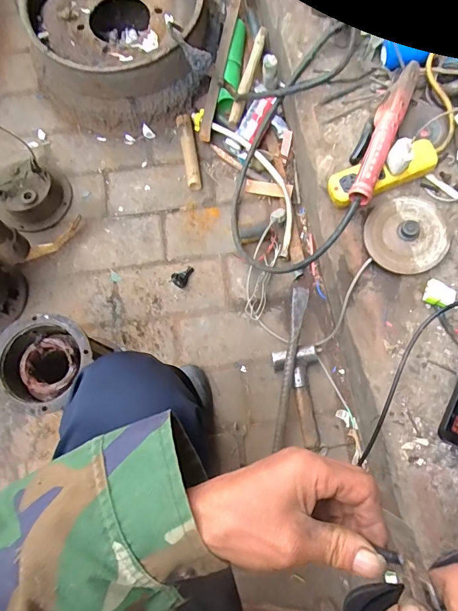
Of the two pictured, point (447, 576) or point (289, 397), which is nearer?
point (447, 576)

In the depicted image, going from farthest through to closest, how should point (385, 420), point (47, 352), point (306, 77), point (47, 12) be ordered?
point (47, 12), point (306, 77), point (47, 352), point (385, 420)

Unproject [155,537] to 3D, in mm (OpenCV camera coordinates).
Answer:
(-46, 146, 246)

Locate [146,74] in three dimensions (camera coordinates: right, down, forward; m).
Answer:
(-0.167, -0.474, 0.882)

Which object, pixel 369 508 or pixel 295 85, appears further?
pixel 295 85

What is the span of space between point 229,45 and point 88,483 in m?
1.03

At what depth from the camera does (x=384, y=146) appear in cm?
69.0

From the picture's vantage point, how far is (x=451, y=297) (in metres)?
0.65

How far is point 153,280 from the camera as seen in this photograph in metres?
0.91

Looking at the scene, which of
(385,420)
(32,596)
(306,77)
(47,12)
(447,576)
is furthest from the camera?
(47,12)

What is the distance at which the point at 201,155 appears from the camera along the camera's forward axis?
3.204 feet

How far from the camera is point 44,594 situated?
0.25m

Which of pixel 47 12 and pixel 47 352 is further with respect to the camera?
pixel 47 12

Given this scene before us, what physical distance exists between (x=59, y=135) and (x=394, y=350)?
3.016 feet

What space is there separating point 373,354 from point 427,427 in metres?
0.14

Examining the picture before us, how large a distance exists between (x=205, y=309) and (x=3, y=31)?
91.0 cm

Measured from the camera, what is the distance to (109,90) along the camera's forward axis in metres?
0.91

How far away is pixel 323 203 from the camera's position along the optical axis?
0.79m

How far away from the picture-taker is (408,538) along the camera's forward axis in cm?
22.7

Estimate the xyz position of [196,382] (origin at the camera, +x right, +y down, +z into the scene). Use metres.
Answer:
(-0.060, 0.151, 0.771)

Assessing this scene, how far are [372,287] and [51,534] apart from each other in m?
0.61

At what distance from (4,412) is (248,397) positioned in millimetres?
513

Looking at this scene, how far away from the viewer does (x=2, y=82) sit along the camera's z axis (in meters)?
1.07
